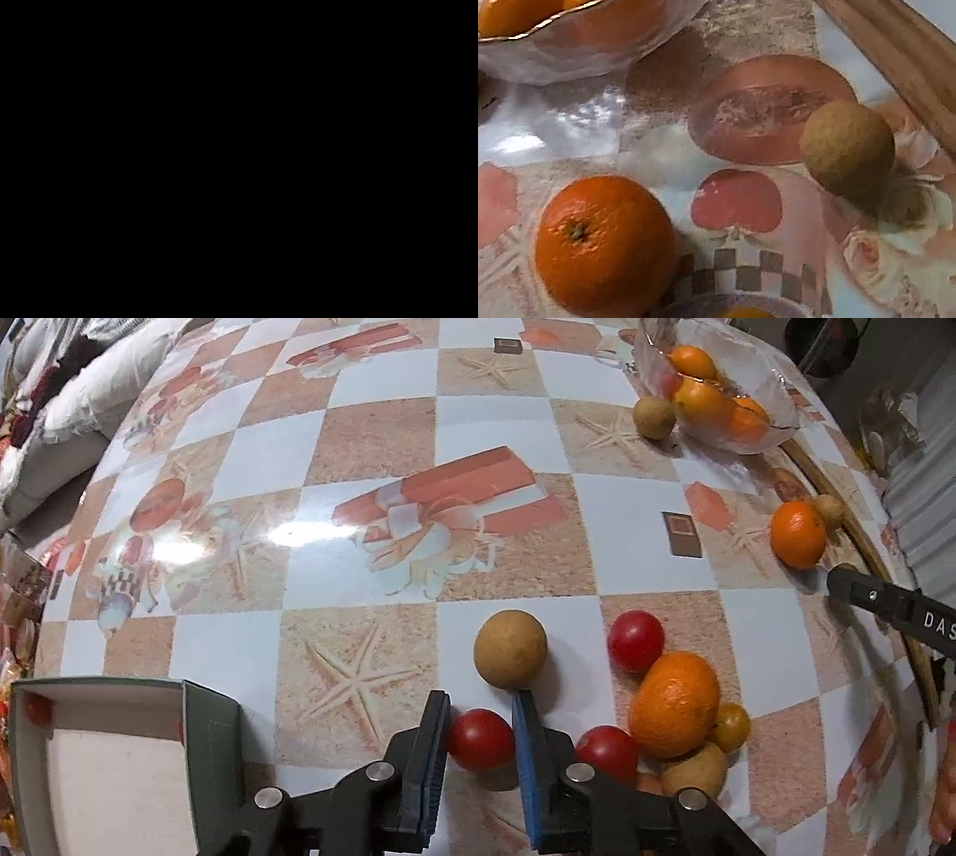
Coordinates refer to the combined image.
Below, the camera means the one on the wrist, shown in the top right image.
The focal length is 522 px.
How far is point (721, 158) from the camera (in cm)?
15.8
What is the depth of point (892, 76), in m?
0.151
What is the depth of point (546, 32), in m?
0.127
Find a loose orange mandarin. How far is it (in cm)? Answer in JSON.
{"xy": [603, 246], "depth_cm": 11.9}
